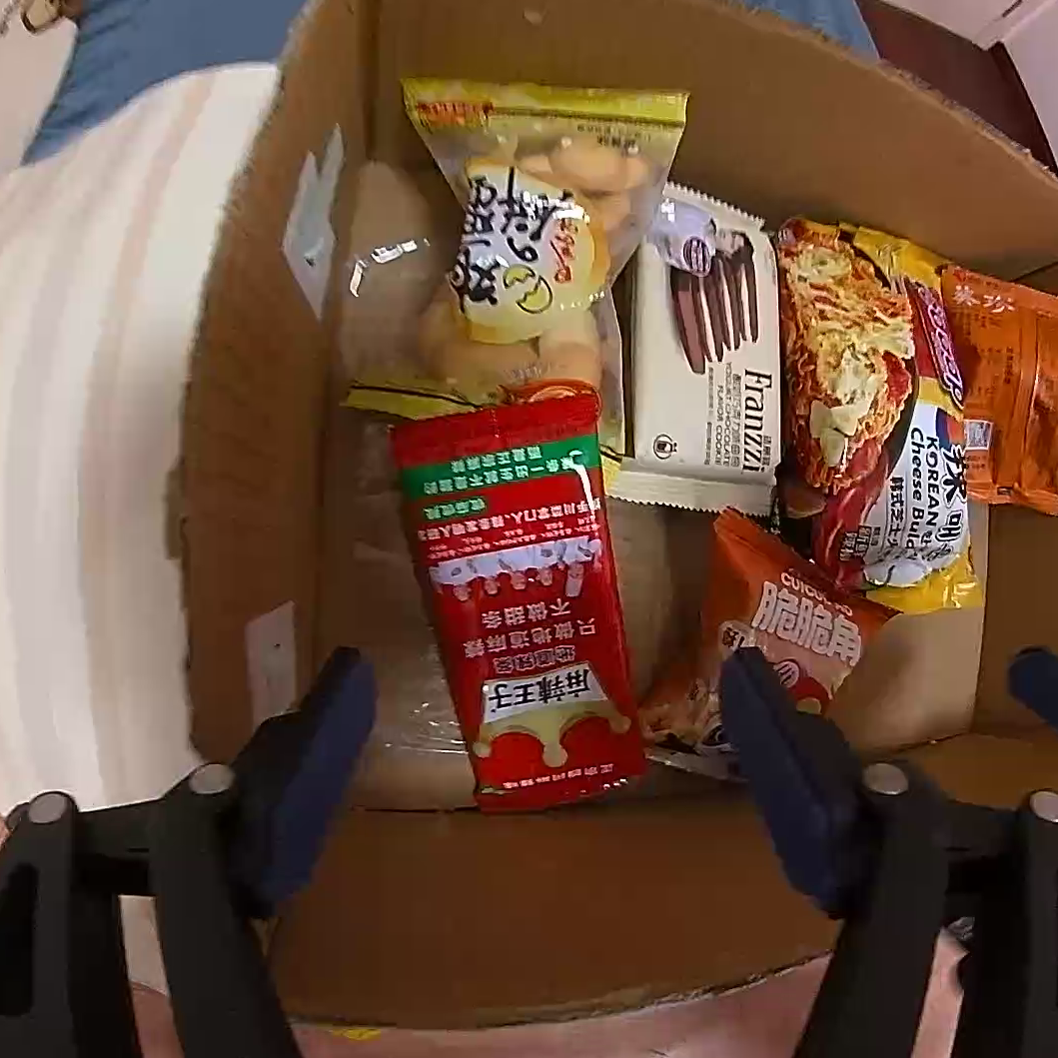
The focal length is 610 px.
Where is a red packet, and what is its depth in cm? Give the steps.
Position in the image: (510, 537)
Opposite edges: (434, 621), (617, 590)
Size in the image = sqrt((617 - 434)^2 + (621 - 590)^2) = 186 px
True size ≈ 5.5 cm
Depth = focal length * true size / size in the image = 610 * 5.5 / 186 = 18.0 cm
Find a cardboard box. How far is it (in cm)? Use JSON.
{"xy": [427, 916], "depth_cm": 13.1}
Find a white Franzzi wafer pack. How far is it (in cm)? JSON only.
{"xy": [703, 330], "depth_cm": 19.6}
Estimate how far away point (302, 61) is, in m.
0.102
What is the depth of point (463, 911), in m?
0.135
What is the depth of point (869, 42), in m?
0.635
